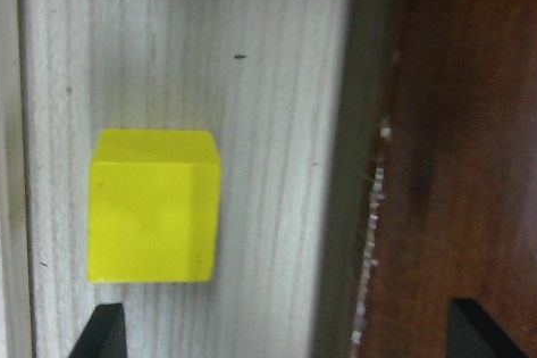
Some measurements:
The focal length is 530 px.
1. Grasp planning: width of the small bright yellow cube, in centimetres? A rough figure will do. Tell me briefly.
5 cm, roughly.
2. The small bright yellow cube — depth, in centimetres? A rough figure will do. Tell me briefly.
Around 20 cm.
